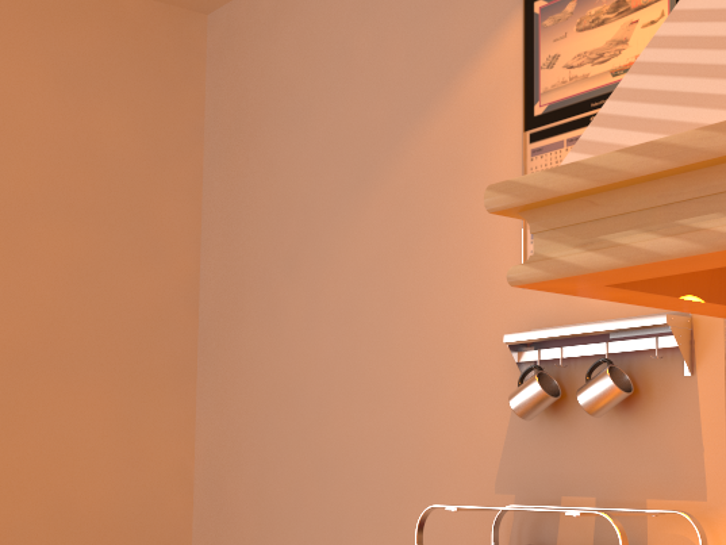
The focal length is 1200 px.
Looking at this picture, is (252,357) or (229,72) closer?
(252,357)

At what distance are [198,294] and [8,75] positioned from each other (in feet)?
2.65

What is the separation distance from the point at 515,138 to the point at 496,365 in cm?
48

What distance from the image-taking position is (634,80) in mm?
1521

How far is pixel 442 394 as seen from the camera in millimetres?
2629

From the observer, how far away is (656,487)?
213cm

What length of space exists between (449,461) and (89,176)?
1.42 m

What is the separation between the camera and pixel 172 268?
3.51m

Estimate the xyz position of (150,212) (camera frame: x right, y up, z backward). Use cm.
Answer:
(-62, 17, -349)

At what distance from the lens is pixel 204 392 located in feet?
11.4

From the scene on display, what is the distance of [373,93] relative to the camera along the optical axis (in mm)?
2966

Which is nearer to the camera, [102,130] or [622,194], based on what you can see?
[622,194]

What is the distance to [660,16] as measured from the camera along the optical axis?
7.43 feet

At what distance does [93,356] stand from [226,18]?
108cm

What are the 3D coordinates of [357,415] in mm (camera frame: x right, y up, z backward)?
(-13, -345, -2866)

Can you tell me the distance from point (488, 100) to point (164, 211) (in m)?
1.25

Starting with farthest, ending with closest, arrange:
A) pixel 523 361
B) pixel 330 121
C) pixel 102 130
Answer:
pixel 102 130
pixel 330 121
pixel 523 361

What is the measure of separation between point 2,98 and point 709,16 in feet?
7.45

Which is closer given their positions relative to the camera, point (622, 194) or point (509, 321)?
point (622, 194)

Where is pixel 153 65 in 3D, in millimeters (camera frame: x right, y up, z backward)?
(-616, 605, -3565)

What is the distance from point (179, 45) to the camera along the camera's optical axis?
11.9 ft

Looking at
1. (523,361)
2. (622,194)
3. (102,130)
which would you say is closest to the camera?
(622,194)

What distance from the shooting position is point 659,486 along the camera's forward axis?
213cm
